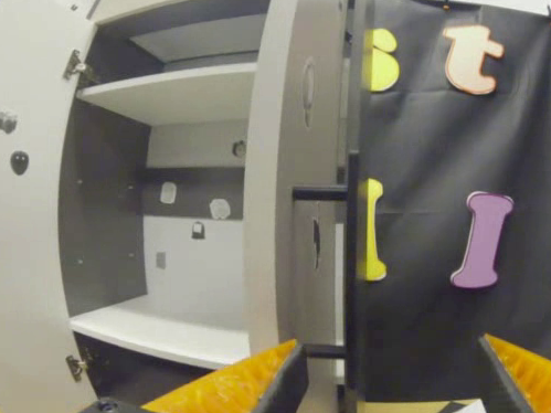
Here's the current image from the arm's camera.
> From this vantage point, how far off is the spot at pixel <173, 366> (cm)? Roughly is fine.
78 cm.
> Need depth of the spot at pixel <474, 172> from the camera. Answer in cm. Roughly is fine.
83 cm.
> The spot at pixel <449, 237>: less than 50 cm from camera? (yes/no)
No.
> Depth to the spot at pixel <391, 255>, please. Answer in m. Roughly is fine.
0.90 m.
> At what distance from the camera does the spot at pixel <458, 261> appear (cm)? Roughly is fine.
85 cm.
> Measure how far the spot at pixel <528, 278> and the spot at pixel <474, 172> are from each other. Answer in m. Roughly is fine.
0.39 m.
